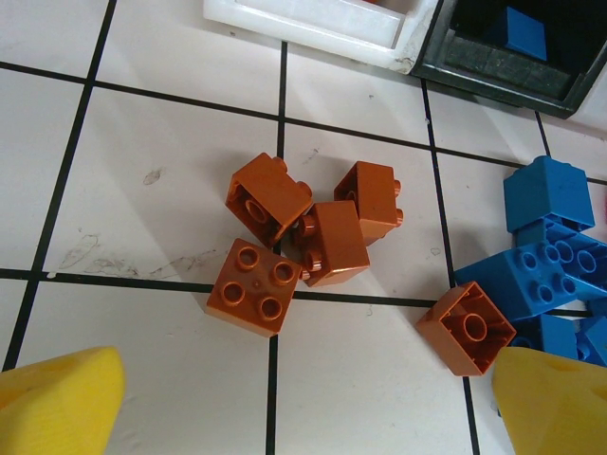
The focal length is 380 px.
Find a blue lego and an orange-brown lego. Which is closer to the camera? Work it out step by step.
Blue lego: at (548, 189), depth ~ 21.1 cm
Orange-brown lego: at (266, 199), depth ~ 15.8 cm
Comparison: 15.8 < 21.1
Closer to the camera: orange-brown lego
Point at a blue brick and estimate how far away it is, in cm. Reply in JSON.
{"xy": [548, 334], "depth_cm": 17.4}
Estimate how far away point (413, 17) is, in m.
0.204
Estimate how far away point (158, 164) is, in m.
0.183
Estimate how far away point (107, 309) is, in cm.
15.4
